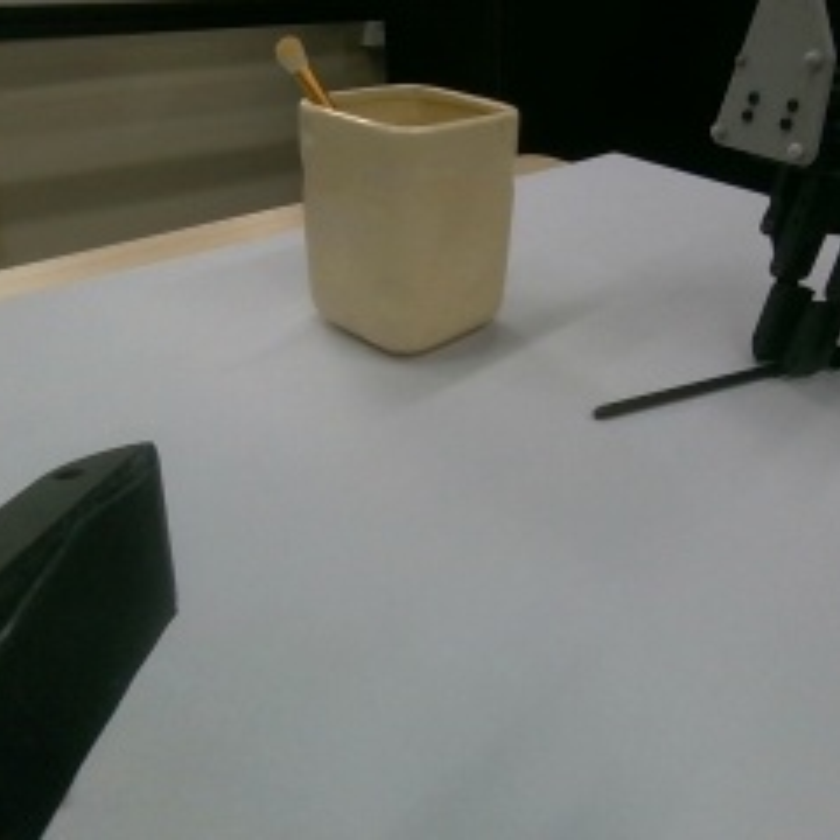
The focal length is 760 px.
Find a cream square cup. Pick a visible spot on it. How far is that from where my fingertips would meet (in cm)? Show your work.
Where the fingertips would meet: at (517, 470), depth: about 11.4 cm
Cream square cup: at (411, 148), depth: about 31.4 cm
Ahead = object depth - fingertip depth = 31.4 - 11.4 = 20.0 cm
Right of the fingertips: about -2.7 cm
Down from the fingertips: about -12.0 cm
Distance = sqrt(ahead^2 + right^2 + down^2) = sqrt(20.0^2 + (-2.7)^2 + (-12.0)^2) = 23.5 cm
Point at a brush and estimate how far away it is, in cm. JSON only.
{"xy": [288, 47], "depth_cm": 33.7}
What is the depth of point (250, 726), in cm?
20.3
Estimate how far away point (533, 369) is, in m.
0.37
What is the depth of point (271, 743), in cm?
19.9
